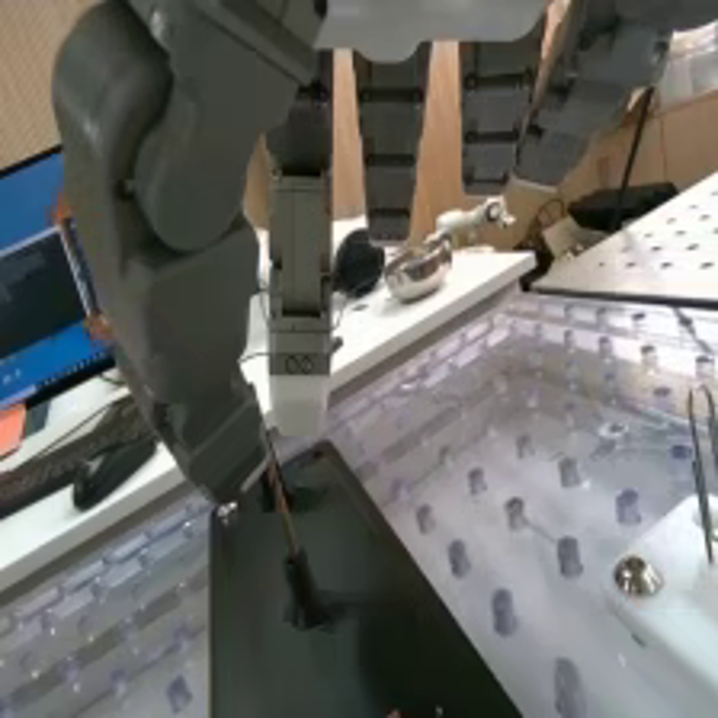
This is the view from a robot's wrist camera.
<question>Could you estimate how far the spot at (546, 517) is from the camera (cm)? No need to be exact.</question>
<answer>approximately 15 cm</answer>
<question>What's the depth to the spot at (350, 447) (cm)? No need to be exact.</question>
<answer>approximately 24 cm</answer>
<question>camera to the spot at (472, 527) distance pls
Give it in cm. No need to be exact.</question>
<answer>approximately 16 cm</answer>
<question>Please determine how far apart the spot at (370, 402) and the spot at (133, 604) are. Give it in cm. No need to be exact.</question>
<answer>approximately 15 cm</answer>
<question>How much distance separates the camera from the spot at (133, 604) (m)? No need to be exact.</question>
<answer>approximately 0.20 m</answer>
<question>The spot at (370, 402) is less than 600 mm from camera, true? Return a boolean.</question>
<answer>true</answer>
